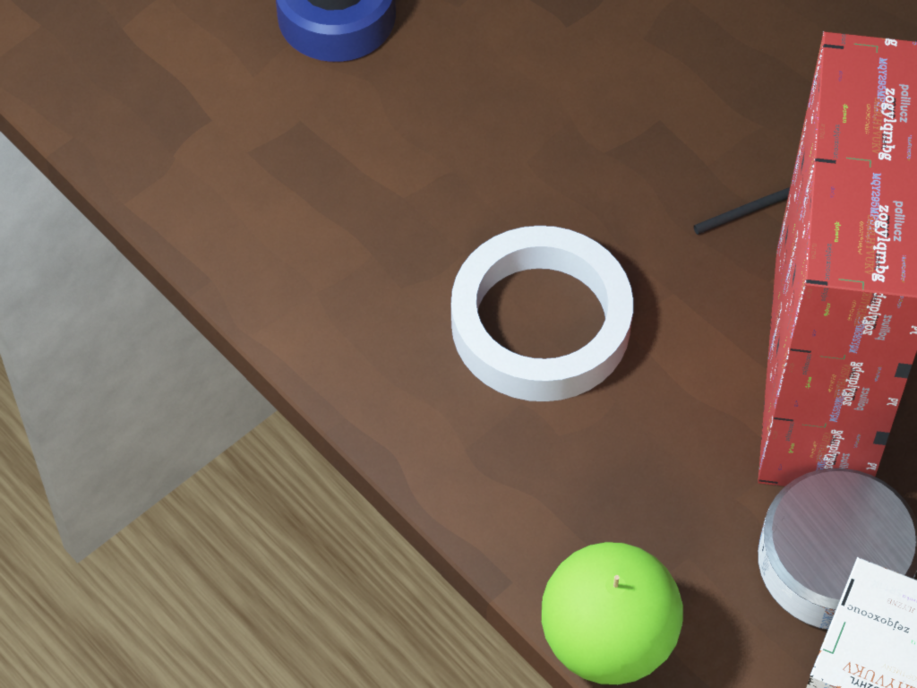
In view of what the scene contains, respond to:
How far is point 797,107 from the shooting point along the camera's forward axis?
146.0cm

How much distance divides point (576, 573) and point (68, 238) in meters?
0.67

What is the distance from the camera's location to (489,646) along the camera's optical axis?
2.09 metres

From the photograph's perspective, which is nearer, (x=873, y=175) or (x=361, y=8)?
(x=873, y=175)

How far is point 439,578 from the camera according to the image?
212.7 centimetres

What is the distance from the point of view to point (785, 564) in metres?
1.26

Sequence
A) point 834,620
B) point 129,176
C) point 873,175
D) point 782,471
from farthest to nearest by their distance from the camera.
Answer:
point 129,176 → point 782,471 → point 873,175 → point 834,620

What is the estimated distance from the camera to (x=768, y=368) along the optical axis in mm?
1350

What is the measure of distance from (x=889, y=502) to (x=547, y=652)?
7.95 inches

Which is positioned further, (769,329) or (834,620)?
(769,329)

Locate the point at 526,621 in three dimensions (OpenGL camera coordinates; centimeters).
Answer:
(3.7, -15.0, -128.5)

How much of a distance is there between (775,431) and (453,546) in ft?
0.62

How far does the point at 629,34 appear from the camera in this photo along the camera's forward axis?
4.885 feet

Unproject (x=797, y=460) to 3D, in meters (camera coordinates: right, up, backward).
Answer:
(0.185, -0.063, -1.298)

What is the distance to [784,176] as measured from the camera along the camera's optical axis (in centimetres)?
143.4

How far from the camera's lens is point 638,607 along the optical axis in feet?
3.99

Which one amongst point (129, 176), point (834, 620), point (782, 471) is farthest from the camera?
point (129, 176)

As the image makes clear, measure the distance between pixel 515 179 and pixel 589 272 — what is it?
8.8cm

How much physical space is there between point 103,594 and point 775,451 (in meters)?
0.97

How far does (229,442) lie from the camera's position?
2.19m

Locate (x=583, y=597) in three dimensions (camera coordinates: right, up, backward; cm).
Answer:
(6.4, -13.0, -122.1)

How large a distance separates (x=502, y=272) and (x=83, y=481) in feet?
2.46

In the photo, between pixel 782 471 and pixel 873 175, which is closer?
pixel 873 175
